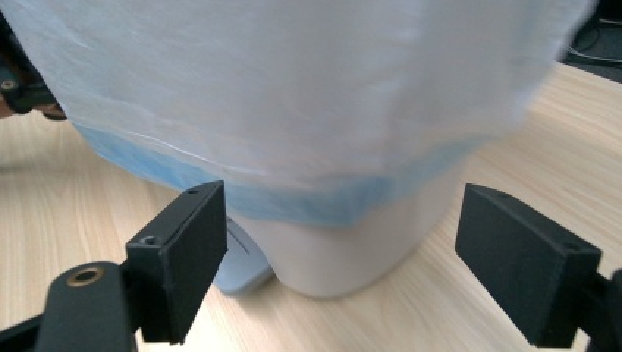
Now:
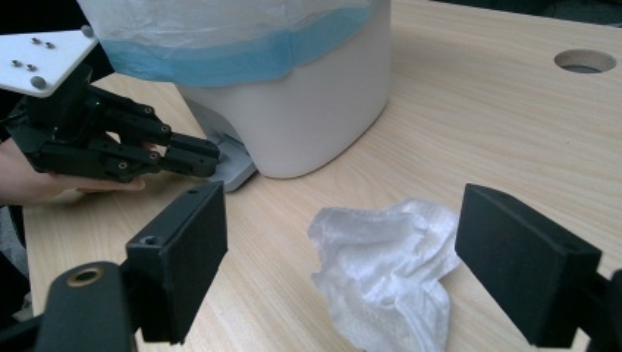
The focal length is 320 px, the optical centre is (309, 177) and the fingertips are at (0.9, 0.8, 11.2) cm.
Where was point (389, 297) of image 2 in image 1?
out of view
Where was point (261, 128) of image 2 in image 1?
[298, 258]
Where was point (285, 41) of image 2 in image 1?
[370, 190]
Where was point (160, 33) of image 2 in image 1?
[173, 148]
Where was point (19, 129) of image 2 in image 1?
out of view
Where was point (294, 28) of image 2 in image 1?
[392, 173]
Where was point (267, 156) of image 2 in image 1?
[298, 278]
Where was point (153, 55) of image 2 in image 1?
[159, 162]
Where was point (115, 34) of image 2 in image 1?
[99, 125]
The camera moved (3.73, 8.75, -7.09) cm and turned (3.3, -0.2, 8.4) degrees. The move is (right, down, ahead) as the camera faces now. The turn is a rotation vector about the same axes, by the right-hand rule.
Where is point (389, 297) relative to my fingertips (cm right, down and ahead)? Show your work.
Match in image 1: out of view, so can't triangulate
Depth by eye ~ 16.7 cm
Right of the camera = (x - centre x) * depth / focal length = (389 - 309) * 16.7 / 320 = 4.2 cm
Down from the camera = (y - centre y) * depth / focal length = (297 - 177) * 16.7 / 320 = 6.3 cm
Offset = (right, down, depth) - fingertips = (4.2, 6.3, 16.7) - (0.9, 0.8, 11.2) = (3.3, 5.5, 5.5) cm
Would closing now pinch that exact spot? no
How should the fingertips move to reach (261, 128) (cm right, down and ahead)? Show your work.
Match in image 1: (298, 258)
Lens distortion: small
Corrected for the turn = (298, 258) rotated by (-3.3, 0.2, -8.4) degrees = (312, 279)
Shift in y = 279 - 128 = 151 px
Pixels from centre = 279 - 177 = 102 px
Depth = (focal length * move down - pixels from centre * move ahead) / shift = (320 * 8.75 - 102 * (-7.09)) / 151 = (2800 - (-723.18)) / 151 = 3523.18 / 151 = 23.3 cm
Right of the camera = (x - centre x) * depth / focal length = (261 - 309) * 23.3 / 320 = -3.5 cm
Down from the camera = (y - centre y) * depth / focal length = (128 - 177) * 23.3 / 320 = -3.6 cm
Offset = (right, down, depth) - fingertips = (-3.5, -3.6, 23.3) - (0.9, 0.8, 11.2) = (-4.4, -4.4, 12.1) cm
Would closing now pinch that exact spot? no
